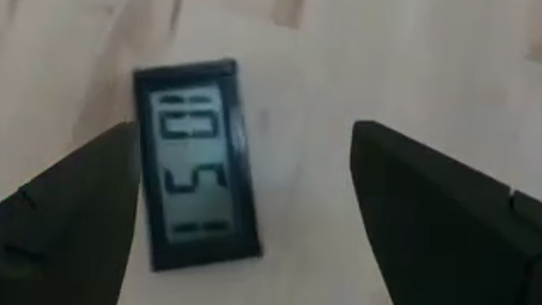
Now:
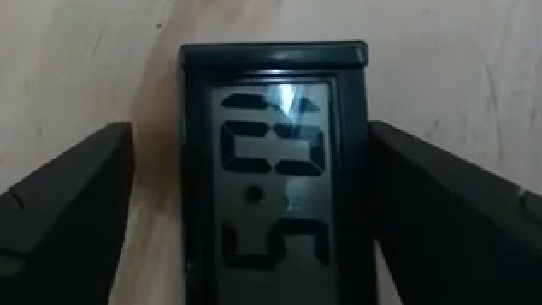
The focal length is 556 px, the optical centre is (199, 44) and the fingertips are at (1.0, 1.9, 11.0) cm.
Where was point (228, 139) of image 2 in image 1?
[163, 121]
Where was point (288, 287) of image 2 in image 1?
[204, 201]
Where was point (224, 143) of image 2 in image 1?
[161, 123]
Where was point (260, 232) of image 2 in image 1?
[186, 172]
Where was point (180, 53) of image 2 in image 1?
[130, 73]
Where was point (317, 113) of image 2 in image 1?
[212, 102]
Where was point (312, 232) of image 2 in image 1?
[214, 169]
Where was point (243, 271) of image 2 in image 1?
[178, 195]
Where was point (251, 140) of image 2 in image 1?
[176, 121]
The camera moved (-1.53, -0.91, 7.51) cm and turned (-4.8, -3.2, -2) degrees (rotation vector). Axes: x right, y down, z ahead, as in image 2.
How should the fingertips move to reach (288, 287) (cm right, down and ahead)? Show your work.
Same point in image 1: (204, 201)
Lens distortion: small
With the camera's turn undone = (204, 201) rotated by (4.8, 3.2, 2) degrees = (230, 153)
Disparity in y = 153 − 287 = -134 px
Pixels from centre = 153 − 44 = 109 px
Depth = (focal length × move down − pixels from centre × move ahead) / disparity = (556 × (-0.91) − 109 × 7.51) / (-134) = (-505.96 − 818.59) / (-134) = -1324.55 / (-134) = 9.9 cm
Right of the camera = (x − centre x) × depth / focal length = (288 − 199) × 9.9 / 556 = 1.6 cm
Down from the camera = (y − centre y) × depth / focal length = (287 − 44) × 9.9 / 556 = 4.3 cm
Offset = (right, down, depth) − fingertips = (1.6, 4.3, 9.9) − (1.0, 1.9, 11.0) = (0.6, 2.4, -1.1) cm
Would closing now pinch that exact spot? no
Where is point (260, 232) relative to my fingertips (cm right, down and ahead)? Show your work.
Same point in image 1: (186, 172)
Lens distortion: small
With the camera's turn undone = (186, 172) rotated by (4.8, 3.2, 2) degrees = (213, 124)
Disparity in y = 124 − 232 = -108 px
Pixels from centre = 124 − 44 = 80 px
Depth = (focal length × move down − pixels from centre × move ahead) / disparity = (556 × (-0.91) − 80 × 7.51) / (-108) = (-505.96 − 600.8) / (-108) = -1106.76 / (-108) = 10.2 cm
Right of the camera = (x − centre x) × depth / focal length = (260 − 199) × 10.2 / 556 = 1.1 cm
Down from the camera = (y − centre y) × depth / focal length = (232 − 44) × 10.2 / 556 = 3.4 cm
Offset = (right, down, depth) − fingertips = (1.1, 3.4, 10.2) − (1.0, 1.9, 11.0) = (0.1, 1.5, -0.8) cm
Would closing now pinch that exact spot? maybe
